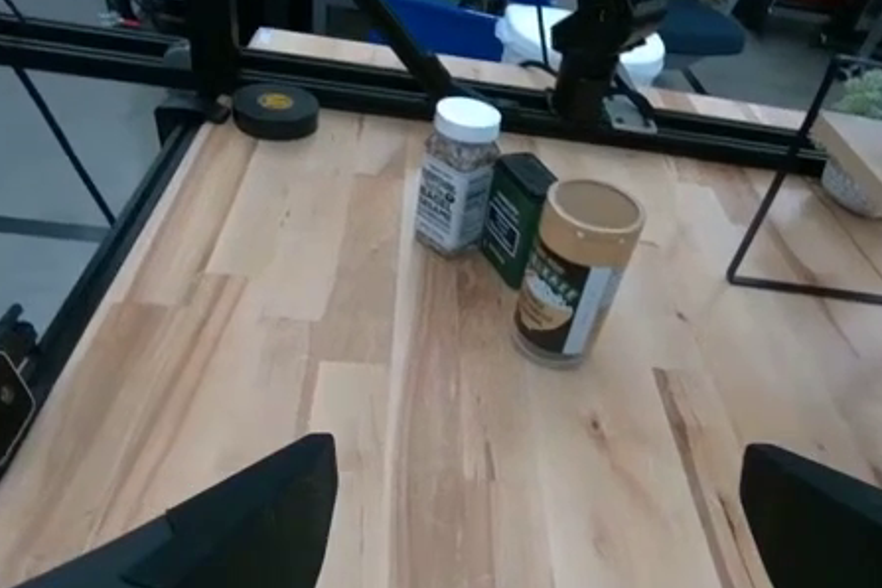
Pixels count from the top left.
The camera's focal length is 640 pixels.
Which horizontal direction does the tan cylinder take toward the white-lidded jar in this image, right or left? left
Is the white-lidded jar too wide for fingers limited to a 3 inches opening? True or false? false
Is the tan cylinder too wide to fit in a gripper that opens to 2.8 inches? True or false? false
